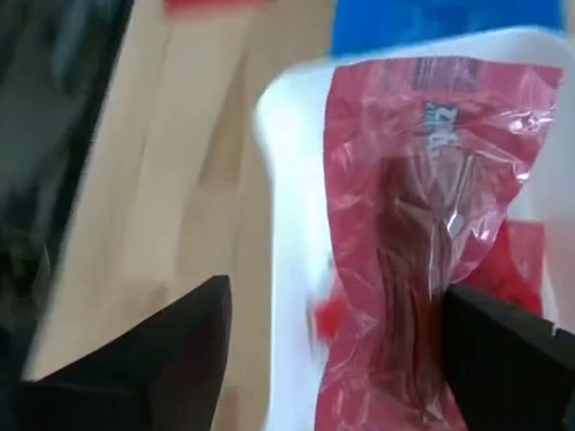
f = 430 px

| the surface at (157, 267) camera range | 28.3 centimetres |
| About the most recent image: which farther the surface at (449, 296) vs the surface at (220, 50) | the surface at (220, 50) |
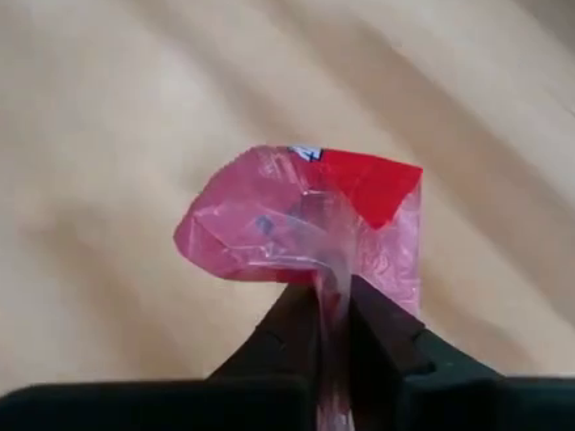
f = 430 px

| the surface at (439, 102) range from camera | 17.8 centimetres |
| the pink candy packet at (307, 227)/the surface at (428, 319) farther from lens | the surface at (428, 319) |
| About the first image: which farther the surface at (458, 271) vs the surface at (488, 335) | the surface at (458, 271) |
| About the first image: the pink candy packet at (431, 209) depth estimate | 10.1 centimetres |
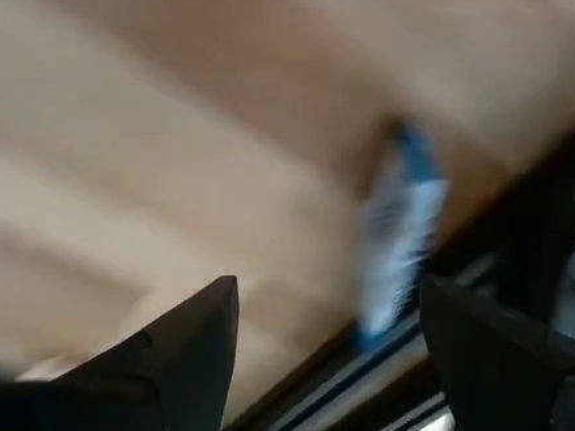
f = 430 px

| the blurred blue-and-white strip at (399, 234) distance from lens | 14.1 centimetres |
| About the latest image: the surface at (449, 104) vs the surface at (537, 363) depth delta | 7.7 centimetres |
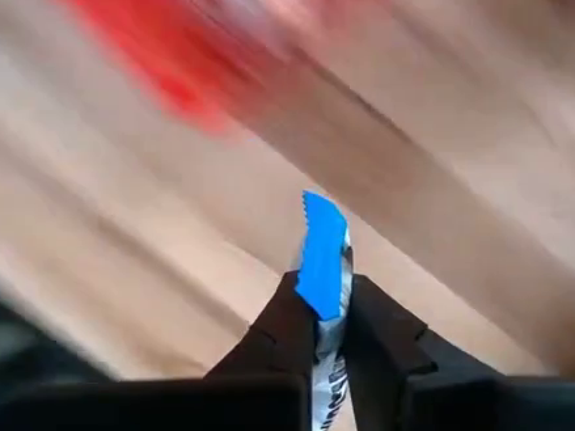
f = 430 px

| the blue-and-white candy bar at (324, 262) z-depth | 9.4 centimetres |
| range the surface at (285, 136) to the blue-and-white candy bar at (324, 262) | 11.6 centimetres |
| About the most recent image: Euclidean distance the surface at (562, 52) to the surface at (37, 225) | 27.6 centimetres |
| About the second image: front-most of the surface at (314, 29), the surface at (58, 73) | the surface at (314, 29) |
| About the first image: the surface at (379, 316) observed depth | 10.2 centimetres |
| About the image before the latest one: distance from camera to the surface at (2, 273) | 18.1 centimetres |
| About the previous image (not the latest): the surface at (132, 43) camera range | 12.6 centimetres |
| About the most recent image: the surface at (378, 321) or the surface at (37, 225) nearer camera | the surface at (378, 321) |
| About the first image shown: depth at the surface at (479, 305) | 8.4 centimetres |
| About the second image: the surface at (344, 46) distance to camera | 18.9 centimetres |
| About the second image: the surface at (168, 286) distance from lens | 21.8 centimetres |
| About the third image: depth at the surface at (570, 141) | 14.6 centimetres |
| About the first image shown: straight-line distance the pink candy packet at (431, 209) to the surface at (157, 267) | 22.2 centimetres |
